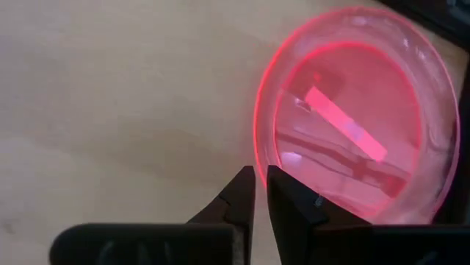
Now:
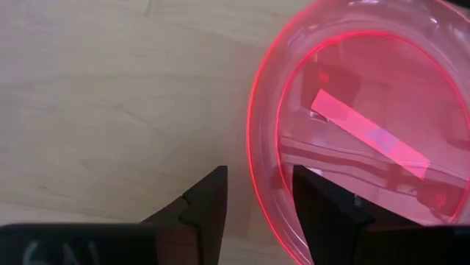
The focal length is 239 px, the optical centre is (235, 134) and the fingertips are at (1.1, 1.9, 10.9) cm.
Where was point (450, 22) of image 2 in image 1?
[417, 45]
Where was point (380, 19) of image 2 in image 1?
[365, 35]
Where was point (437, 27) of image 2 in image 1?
[407, 48]
